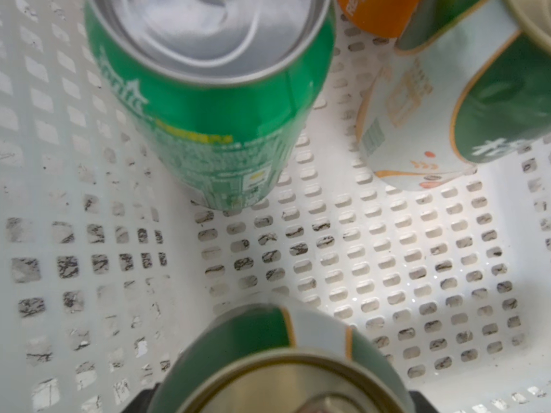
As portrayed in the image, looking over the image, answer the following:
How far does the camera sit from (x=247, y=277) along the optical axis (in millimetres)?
175

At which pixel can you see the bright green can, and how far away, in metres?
(211, 102), 0.071 metres

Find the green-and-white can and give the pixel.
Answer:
[261,348]

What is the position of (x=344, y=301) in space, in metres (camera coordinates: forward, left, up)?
(0.175, -0.038, -0.049)

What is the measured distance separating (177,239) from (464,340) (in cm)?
16.8

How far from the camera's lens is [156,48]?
0.218 feet

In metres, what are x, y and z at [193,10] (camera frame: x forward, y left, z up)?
(0.067, 0.016, 0.037)

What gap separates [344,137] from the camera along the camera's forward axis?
0.623ft

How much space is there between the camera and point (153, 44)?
0.07m

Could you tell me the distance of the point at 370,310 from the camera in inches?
6.96

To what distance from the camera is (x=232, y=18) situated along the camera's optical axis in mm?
68

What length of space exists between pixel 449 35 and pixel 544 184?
0.13 meters

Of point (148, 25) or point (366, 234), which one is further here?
point (366, 234)

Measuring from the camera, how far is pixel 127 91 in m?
0.07

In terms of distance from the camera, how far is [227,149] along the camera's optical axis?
0.272 ft

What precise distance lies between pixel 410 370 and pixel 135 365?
0.461ft

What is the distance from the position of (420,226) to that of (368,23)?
10.8 centimetres

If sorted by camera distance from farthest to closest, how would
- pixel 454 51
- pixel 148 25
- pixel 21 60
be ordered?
pixel 21 60, pixel 454 51, pixel 148 25

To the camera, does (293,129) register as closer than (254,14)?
No
